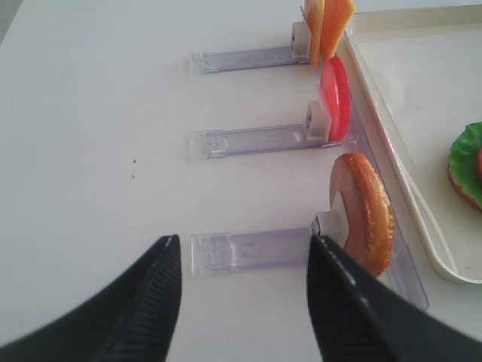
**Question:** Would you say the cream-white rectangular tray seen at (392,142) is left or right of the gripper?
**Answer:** right

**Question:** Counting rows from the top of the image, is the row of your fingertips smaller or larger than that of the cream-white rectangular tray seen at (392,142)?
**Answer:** larger

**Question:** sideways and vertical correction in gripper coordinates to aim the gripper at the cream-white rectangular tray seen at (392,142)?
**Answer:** right 0.161 m; down 0.052 m

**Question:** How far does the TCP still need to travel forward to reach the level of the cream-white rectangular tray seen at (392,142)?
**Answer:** 0.268 m

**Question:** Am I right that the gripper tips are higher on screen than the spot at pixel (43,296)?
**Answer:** yes

